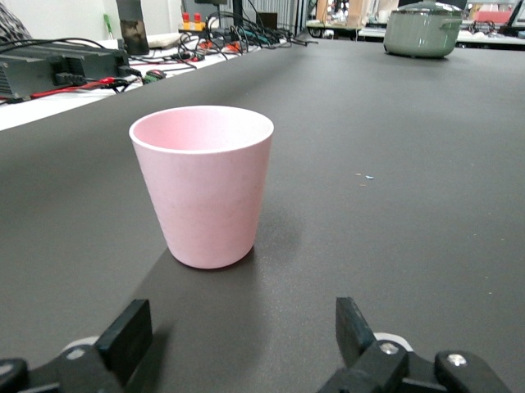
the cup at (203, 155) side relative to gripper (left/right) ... left
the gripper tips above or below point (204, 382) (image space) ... above
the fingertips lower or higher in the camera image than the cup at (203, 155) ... lower
